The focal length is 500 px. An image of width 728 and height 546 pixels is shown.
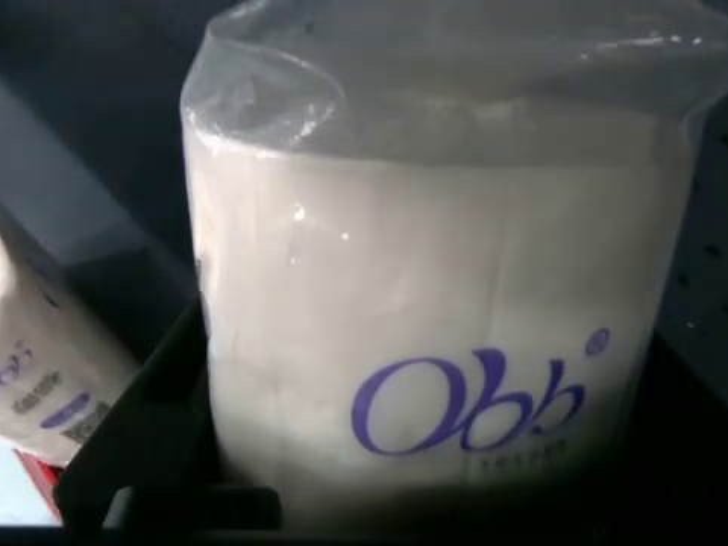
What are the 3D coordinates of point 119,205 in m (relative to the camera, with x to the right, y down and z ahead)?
(-0.209, -0.057, 0.421)

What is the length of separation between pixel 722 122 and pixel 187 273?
34.3cm

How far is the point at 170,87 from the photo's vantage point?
0.507 m

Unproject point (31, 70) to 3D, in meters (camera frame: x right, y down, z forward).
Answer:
(-0.361, -0.219, 0.534)

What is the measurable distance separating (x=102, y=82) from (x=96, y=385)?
0.388m

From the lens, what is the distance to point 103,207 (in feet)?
1.380

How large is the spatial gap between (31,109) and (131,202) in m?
0.185

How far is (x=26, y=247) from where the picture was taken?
0.229m

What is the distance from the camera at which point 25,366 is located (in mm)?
210

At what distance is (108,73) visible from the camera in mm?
524

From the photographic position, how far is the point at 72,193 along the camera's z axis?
430 millimetres

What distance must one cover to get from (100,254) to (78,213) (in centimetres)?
5.3

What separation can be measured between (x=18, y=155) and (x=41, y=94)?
9.1cm

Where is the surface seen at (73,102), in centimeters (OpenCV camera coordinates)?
(-29.5, -17.3, 50.0)

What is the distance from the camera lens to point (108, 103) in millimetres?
496

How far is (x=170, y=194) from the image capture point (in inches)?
16.74

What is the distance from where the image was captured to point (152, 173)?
440mm

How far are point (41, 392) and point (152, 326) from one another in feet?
0.437
